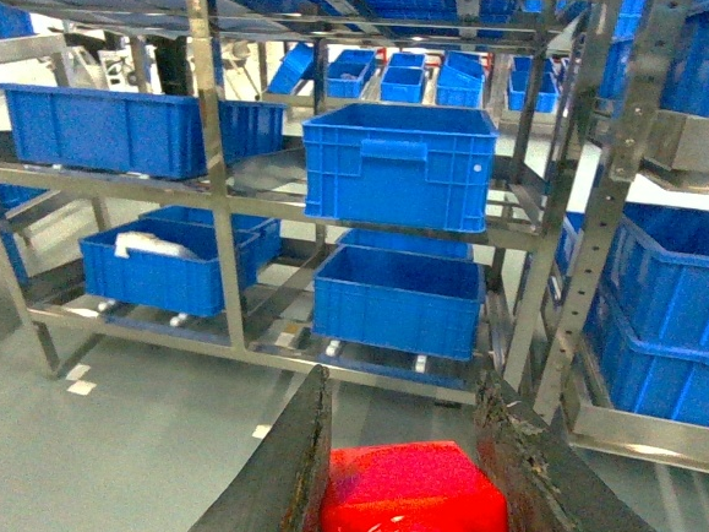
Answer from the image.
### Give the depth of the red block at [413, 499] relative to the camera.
I'd say 7.4 cm.

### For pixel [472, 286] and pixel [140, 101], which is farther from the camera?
That's pixel [472, 286].

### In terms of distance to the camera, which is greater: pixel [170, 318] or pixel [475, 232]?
Pixel [170, 318], I'd say.

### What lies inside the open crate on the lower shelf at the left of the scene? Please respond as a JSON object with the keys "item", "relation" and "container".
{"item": "white item", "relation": "in", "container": "open blue crate on the lower left shelf"}

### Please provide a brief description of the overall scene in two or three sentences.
The photograph shows metal shelving holding numerous blue plastic crates above a smooth grey floor. In the foreground, two dark gripper fingers extend upwards from the bottom edge, with a bright red object between them. One of the open crates on the lower shelf to the left contains a white item.

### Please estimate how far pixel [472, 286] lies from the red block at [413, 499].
That's roughly 135.8 cm.

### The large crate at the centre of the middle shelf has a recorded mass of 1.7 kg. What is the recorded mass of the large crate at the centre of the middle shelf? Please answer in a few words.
1.7 kg

